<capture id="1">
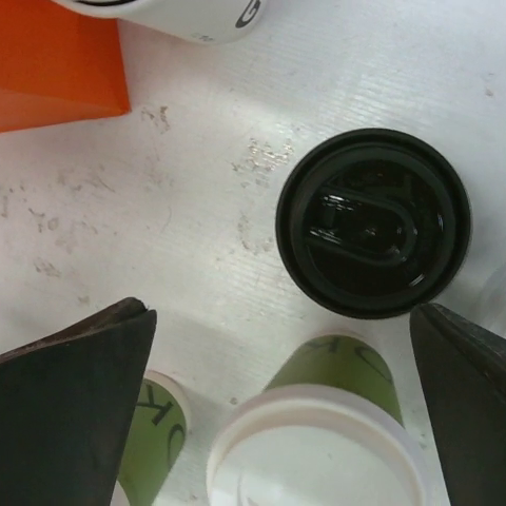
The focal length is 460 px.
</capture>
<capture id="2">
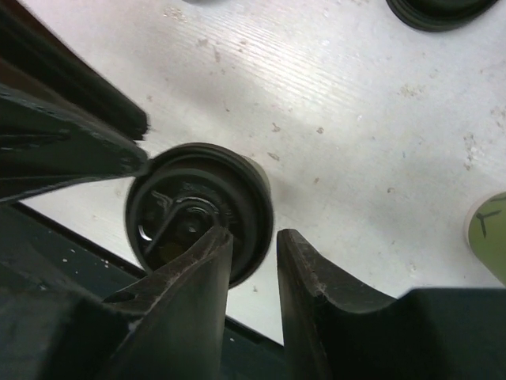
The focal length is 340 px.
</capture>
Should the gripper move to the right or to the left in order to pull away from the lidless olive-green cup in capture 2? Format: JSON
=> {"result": "left"}
